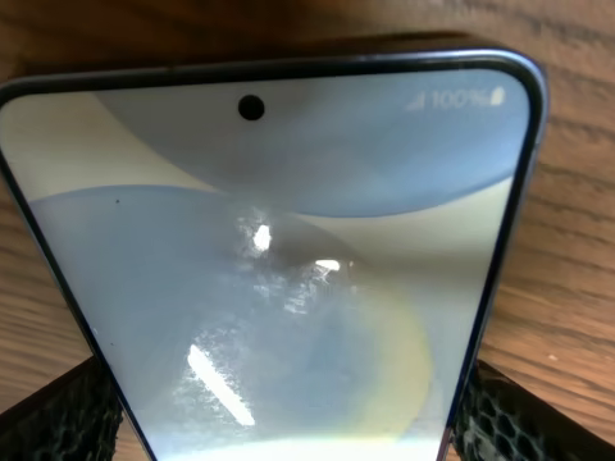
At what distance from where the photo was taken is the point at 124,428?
109 mm

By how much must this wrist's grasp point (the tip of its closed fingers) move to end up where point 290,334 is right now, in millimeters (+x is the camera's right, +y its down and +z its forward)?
(1, -15, -19)

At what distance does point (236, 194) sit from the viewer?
61mm

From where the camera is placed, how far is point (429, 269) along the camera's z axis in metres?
0.070

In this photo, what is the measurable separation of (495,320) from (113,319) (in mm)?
78

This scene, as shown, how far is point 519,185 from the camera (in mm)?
64

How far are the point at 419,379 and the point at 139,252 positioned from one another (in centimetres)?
5.9

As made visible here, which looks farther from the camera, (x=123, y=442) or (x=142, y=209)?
(x=123, y=442)

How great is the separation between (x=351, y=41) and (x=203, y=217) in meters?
0.033

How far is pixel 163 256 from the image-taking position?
0.067m

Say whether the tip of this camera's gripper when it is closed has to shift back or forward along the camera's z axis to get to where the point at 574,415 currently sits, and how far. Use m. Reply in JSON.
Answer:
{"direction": "forward", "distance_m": 0.021}

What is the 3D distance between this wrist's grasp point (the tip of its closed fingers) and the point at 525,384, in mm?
60

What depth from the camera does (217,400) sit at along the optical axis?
85mm

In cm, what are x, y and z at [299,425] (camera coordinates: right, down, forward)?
(-0.2, 4.2, 9.0)

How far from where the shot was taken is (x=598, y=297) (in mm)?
89

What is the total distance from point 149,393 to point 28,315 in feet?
0.100

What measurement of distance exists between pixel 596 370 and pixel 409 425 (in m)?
0.052

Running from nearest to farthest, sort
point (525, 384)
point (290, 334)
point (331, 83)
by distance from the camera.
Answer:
point (331, 83) → point (290, 334) → point (525, 384)

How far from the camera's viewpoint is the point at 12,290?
0.266 feet

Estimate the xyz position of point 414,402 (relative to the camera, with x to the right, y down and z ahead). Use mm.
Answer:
(22, 36, 87)

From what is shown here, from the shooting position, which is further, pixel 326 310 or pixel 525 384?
pixel 525 384

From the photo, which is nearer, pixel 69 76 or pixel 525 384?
pixel 69 76

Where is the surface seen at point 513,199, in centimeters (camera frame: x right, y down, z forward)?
(3.2, -0.5, 6.5)

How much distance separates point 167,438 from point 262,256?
5.6 centimetres

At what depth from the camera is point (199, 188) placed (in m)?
0.061

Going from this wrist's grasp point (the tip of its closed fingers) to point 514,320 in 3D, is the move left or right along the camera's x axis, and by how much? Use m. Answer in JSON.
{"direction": "right", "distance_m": 0.049}

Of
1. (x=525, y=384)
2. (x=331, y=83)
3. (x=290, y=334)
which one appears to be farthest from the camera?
(x=525, y=384)
